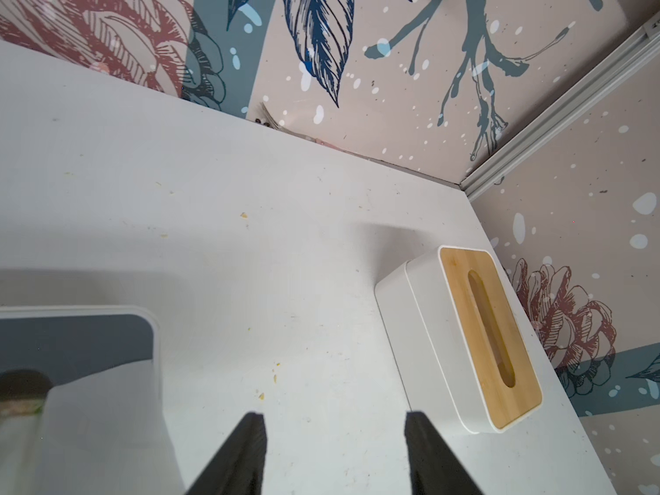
(1) Which side of the image, right or left, is farther from the grey-topped tissue box at [37, 342]?
Solution: Right.
(2) If this photo were flipped left to right, which half would the part of the tissue paper at [105, 409] appear in, left or right?
Solution: Right.
(3) Which way should the tissue paper at [105, 409] slide to reach the nearer side edge of the photo, right or left?
Solution: Left.
